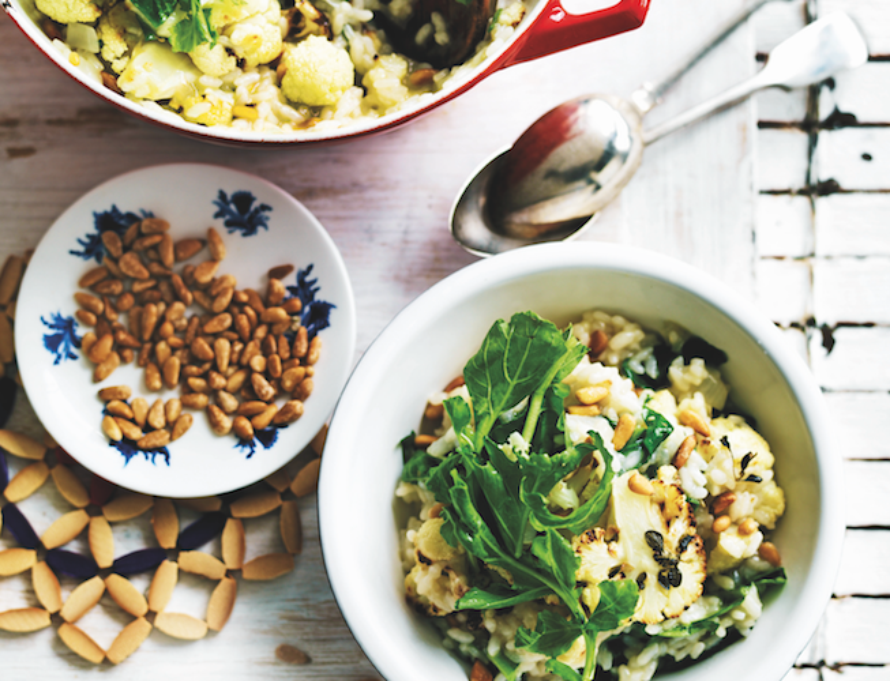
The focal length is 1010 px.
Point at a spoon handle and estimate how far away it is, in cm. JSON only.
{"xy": [785, 67], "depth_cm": 43.6}
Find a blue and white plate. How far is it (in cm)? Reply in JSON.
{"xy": [247, 259], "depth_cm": 43.8}
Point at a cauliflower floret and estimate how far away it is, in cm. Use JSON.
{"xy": [648, 549], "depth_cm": 34.9}
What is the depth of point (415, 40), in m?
0.404
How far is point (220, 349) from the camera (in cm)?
43.2
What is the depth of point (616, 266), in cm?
36.7
